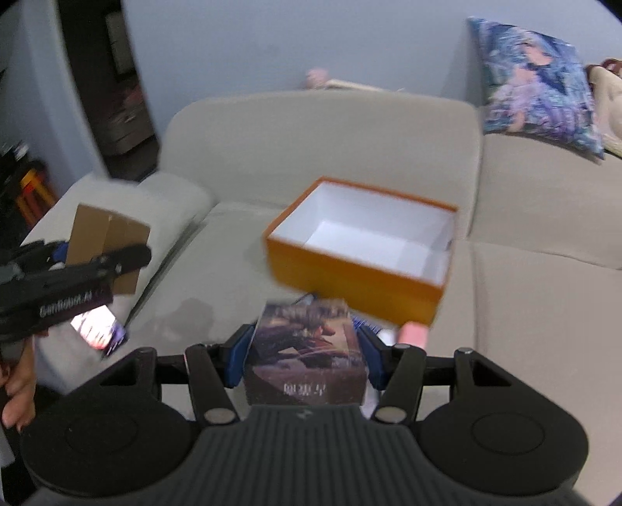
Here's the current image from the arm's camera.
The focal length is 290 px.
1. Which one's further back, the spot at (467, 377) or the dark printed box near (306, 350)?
dark printed box near (306, 350)
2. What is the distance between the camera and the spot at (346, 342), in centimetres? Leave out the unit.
12
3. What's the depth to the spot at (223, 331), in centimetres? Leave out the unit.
49
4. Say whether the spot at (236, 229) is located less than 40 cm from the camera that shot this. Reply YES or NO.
NO
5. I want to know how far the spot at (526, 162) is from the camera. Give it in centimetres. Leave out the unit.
50
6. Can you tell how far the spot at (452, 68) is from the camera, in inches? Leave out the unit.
23
